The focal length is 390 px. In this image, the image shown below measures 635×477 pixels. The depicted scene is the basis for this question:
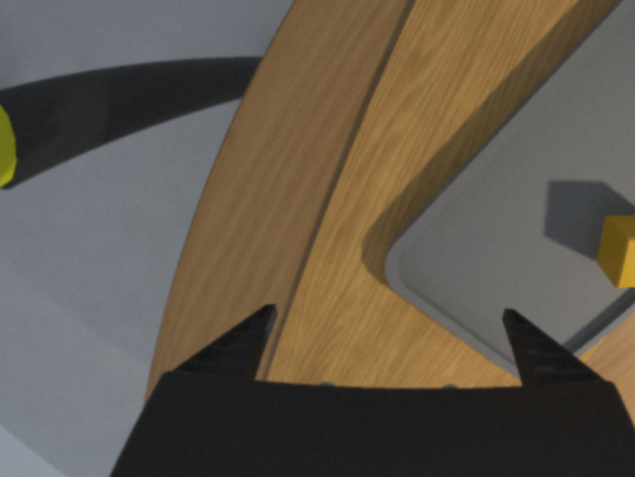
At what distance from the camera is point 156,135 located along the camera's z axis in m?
1.060

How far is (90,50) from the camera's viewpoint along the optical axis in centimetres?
98.2

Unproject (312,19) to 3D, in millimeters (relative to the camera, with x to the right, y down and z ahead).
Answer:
(-7, -123, 194)

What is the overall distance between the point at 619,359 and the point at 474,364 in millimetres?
134

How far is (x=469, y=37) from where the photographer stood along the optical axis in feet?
0.578

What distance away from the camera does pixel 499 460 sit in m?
0.069

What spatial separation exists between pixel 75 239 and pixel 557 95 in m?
1.584

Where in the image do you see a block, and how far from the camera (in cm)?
(633, 250), 16.5 cm

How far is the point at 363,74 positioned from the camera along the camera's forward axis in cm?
20.1

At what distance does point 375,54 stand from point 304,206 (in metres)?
0.102

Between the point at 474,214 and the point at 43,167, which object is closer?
the point at 474,214

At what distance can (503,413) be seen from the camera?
3.15 inches

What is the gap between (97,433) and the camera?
6.856 feet

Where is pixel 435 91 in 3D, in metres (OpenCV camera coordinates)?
(0.062, -0.081, 0.194)

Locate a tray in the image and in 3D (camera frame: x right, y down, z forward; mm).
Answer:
(575, 171), at (149, -42, 188)

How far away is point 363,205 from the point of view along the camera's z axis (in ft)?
0.764

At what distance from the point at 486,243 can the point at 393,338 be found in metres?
0.100
